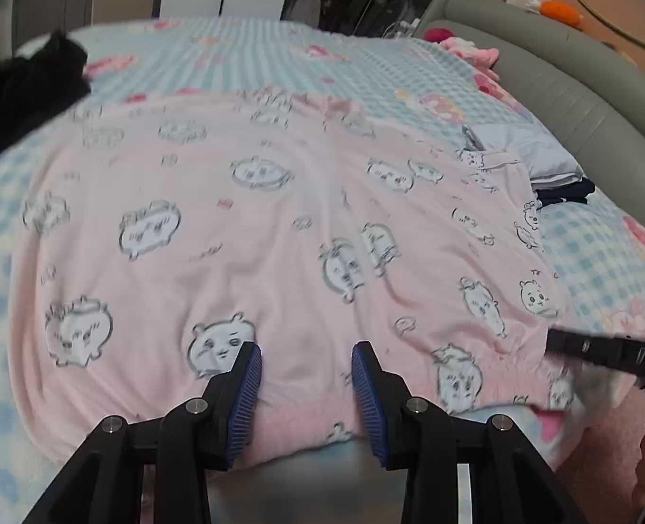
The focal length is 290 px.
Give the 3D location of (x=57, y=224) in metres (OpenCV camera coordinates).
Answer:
(-0.164, -0.026, 0.126)

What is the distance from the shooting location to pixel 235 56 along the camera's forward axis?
1.550 feet

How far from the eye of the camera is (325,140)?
0.886 feet

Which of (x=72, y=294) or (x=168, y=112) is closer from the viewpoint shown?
(x=72, y=294)

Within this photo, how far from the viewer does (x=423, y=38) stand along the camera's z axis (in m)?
0.891

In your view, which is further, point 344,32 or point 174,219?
point 344,32

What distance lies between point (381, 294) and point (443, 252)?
72 millimetres

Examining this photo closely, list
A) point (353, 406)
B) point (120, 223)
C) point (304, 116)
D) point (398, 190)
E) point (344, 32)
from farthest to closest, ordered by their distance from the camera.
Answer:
point (344, 32) > point (304, 116) > point (398, 190) > point (120, 223) > point (353, 406)

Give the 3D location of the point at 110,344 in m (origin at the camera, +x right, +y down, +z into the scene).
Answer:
(-0.091, 0.035, 0.099)

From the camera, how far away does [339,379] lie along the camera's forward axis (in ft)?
0.398

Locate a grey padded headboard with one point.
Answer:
(573, 102)

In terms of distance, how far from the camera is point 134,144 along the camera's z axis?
19.4 centimetres

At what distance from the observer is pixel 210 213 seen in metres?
0.164

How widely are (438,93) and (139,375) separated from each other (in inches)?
29.09

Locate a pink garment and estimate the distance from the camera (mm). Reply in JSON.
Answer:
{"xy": [273, 225], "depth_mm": 172}

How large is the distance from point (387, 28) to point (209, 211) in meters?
2.262

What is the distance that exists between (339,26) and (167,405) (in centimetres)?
223.7

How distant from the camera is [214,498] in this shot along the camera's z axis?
7.8 cm

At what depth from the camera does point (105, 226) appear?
0.138 metres
